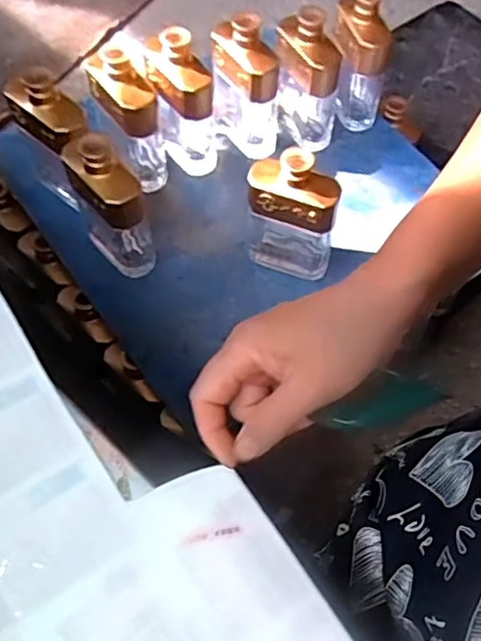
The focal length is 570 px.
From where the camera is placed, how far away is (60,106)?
79.5 cm

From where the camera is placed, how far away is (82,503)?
0.32 m

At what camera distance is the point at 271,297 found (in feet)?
2.69

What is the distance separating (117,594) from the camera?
11.69 inches

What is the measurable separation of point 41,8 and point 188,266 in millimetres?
1040

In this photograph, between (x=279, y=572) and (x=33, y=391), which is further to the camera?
(x=33, y=391)

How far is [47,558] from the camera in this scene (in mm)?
309

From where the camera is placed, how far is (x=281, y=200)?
29.10 inches

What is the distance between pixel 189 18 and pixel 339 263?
3.433 ft

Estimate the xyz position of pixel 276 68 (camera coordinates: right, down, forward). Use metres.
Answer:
(0.054, -0.316, 0.863)

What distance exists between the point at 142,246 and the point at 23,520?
1.780ft

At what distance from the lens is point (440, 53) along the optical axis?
1386mm

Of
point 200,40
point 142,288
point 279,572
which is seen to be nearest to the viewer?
point 279,572

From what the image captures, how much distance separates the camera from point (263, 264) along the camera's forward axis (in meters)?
0.83

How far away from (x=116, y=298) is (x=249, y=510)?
1.754ft

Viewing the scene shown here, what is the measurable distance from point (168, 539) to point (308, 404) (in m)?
0.11

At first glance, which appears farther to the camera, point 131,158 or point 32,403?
point 131,158

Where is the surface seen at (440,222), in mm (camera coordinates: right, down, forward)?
(104, -46, 307)

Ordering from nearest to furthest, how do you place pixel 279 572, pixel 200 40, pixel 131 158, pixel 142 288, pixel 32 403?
1. pixel 279 572
2. pixel 32 403
3. pixel 142 288
4. pixel 131 158
5. pixel 200 40

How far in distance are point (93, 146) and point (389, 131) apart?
49.7 centimetres

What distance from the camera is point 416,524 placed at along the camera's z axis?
35.8 cm

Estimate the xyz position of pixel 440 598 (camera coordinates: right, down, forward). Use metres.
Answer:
(0.118, 0.164, 0.300)

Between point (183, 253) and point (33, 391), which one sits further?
point (183, 253)
